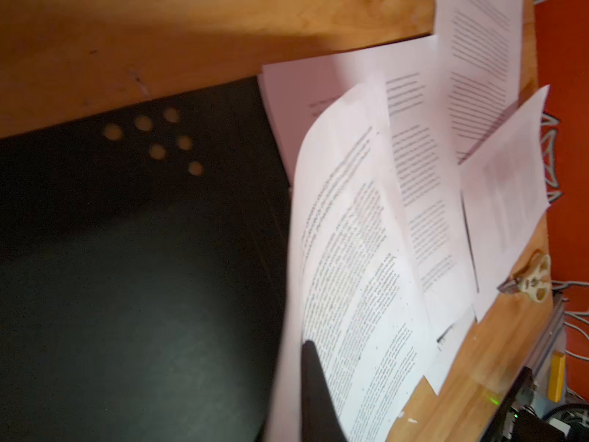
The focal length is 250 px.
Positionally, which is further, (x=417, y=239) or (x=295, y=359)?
(x=417, y=239)

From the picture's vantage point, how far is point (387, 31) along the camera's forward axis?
217 millimetres

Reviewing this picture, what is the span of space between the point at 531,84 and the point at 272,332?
52.3 cm

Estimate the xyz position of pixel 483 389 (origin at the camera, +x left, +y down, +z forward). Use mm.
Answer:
(-282, 234, 369)

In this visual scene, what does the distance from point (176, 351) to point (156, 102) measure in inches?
5.27

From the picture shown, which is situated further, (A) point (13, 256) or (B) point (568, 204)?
(B) point (568, 204)

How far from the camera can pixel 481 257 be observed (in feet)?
1.091

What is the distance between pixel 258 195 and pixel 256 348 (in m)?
0.100

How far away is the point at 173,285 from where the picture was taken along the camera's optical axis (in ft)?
0.483

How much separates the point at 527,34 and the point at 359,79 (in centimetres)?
37.4

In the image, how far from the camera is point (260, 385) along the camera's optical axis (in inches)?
7.13

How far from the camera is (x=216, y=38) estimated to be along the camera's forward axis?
0.148m

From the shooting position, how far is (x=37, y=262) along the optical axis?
11.8cm

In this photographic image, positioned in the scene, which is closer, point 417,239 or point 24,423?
point 24,423

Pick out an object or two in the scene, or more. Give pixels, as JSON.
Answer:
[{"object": "top sheet", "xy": [358, 268]}]

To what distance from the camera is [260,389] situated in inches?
7.14

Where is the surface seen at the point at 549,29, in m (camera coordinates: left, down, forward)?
(-0.446, -0.313, 0.411)

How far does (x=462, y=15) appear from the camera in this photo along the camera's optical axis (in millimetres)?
272
